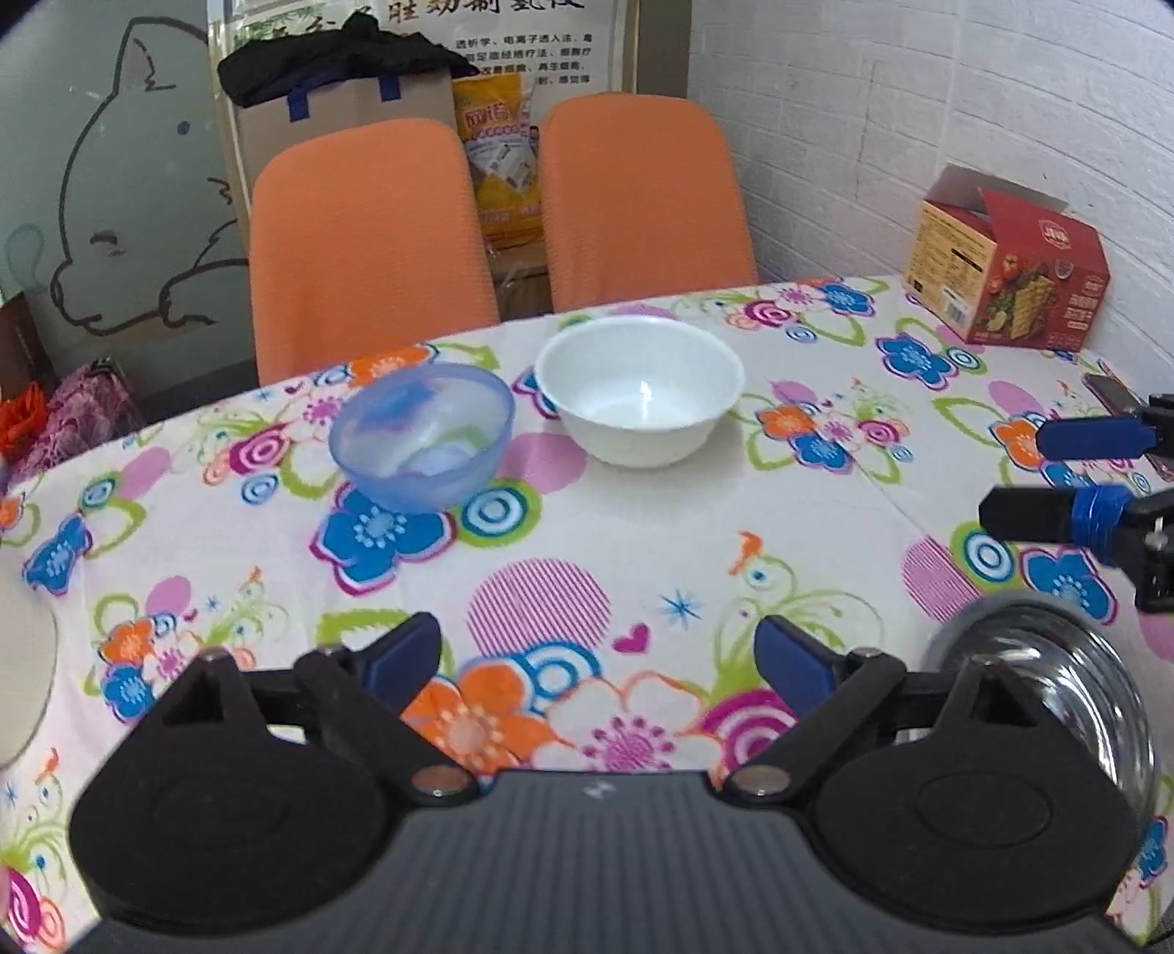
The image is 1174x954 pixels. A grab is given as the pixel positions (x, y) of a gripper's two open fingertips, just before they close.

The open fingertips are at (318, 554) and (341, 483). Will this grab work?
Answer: No

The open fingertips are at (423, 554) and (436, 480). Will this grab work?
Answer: Yes

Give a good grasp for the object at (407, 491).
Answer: [[327, 487], [389, 468]]

